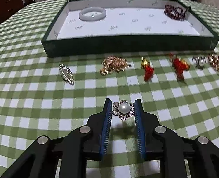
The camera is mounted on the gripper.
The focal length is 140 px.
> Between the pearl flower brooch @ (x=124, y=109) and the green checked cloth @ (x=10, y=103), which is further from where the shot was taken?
green checked cloth
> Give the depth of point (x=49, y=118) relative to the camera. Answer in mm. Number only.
159
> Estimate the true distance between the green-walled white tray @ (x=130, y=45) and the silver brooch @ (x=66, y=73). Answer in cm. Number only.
10.8
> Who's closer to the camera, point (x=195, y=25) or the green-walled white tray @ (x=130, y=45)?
green-walled white tray @ (x=130, y=45)
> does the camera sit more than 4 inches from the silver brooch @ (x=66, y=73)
Yes.
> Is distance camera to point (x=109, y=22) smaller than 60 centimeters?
Yes.
